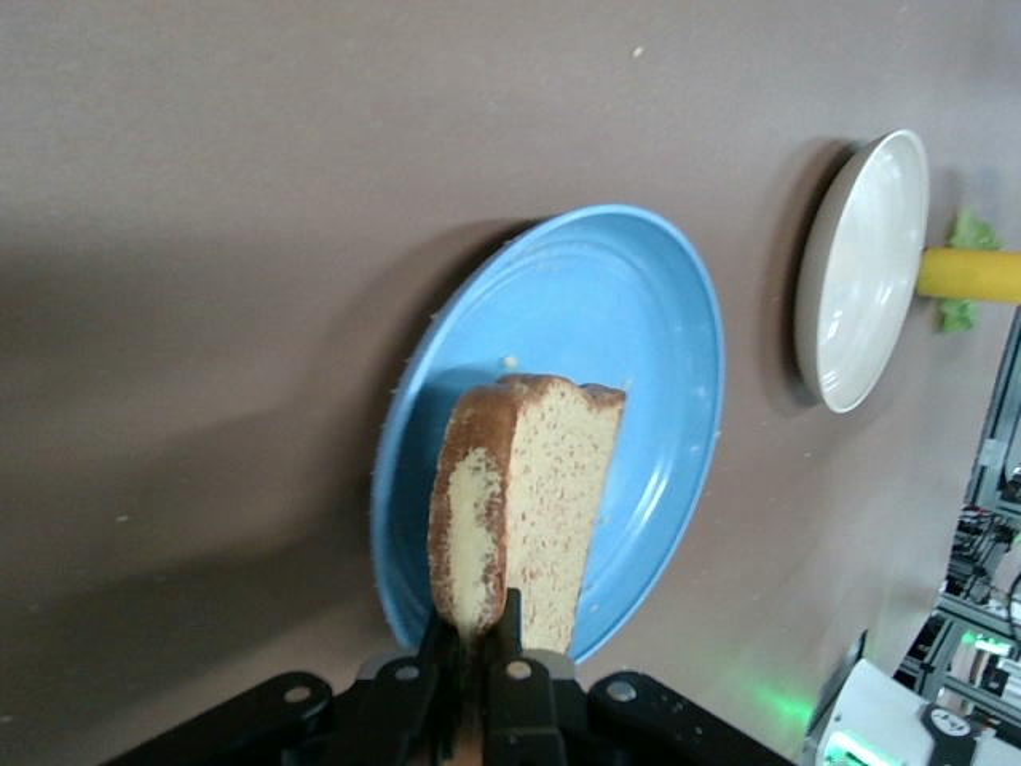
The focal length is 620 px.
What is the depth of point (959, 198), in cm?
65.6
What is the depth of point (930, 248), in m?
0.611
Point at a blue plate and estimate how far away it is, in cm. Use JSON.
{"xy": [600, 296], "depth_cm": 25.6}
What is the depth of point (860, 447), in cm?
62.6
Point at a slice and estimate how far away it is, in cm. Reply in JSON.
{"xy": [527, 454], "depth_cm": 16.3}
